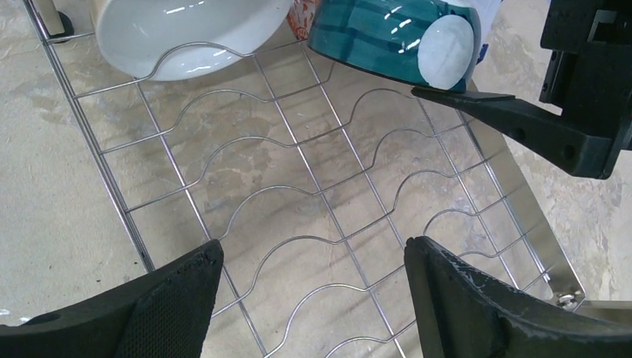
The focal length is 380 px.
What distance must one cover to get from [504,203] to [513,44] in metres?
0.223

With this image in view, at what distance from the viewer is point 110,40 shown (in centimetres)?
20.3

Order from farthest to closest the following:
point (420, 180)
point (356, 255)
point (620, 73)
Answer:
point (420, 180), point (356, 255), point (620, 73)

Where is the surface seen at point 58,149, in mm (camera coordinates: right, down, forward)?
(-173, -20, 262)

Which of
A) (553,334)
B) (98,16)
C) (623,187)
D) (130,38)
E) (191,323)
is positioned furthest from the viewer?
(623,187)

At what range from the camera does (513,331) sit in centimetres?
6.6

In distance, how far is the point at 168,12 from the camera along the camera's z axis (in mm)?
242

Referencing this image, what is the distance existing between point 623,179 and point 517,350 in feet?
1.852

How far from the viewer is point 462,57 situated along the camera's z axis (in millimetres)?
214

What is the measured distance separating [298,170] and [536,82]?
0.356 meters

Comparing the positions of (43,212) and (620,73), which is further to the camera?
(43,212)

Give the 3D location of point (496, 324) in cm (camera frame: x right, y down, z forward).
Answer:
(3.6, 2.9, 7.2)

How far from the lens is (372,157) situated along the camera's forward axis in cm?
34.8

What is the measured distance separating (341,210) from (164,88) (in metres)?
0.172

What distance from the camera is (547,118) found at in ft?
0.622

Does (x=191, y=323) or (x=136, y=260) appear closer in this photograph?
(x=191, y=323)

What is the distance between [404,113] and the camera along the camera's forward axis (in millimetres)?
374

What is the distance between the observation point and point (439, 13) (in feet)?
0.660

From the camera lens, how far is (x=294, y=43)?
13.70 inches

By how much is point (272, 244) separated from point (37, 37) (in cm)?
22.3

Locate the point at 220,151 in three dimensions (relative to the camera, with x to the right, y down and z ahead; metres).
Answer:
(-0.074, -0.021, 0.300)

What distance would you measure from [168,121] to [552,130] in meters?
0.258

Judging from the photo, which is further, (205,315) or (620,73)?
(620,73)
